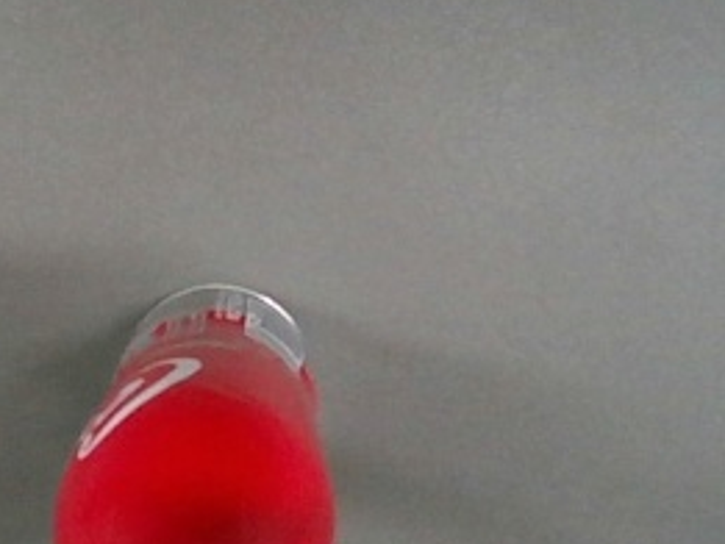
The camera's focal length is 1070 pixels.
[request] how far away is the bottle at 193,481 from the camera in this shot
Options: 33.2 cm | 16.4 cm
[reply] 16.4 cm
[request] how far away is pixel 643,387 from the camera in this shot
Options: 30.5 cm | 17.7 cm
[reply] 30.5 cm
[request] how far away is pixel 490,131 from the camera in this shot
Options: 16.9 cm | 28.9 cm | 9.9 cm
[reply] 28.9 cm
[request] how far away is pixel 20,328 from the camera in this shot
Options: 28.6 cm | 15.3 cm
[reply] 28.6 cm
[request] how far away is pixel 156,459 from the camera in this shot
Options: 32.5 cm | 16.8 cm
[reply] 16.8 cm
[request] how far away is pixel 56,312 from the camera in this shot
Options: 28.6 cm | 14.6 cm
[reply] 28.6 cm
